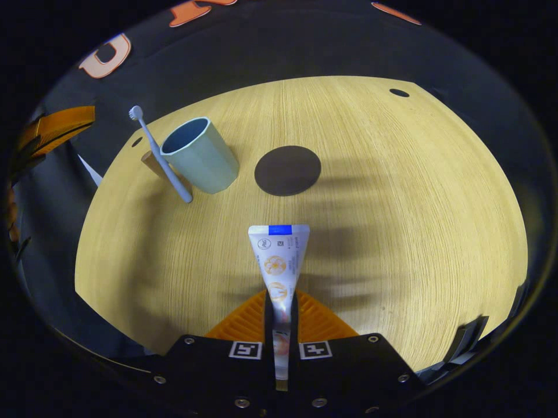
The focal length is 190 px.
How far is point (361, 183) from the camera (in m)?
0.208
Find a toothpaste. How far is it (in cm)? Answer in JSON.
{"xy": [278, 262], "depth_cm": 11.6}
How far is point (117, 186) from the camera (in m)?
0.381
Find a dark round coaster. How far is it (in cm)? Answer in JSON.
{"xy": [288, 170], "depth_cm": 24.1}
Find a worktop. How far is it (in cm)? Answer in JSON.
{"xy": [398, 231], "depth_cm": 17.4}
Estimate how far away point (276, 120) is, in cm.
29.7
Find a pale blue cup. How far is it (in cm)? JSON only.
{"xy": [200, 154], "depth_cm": 19.0}
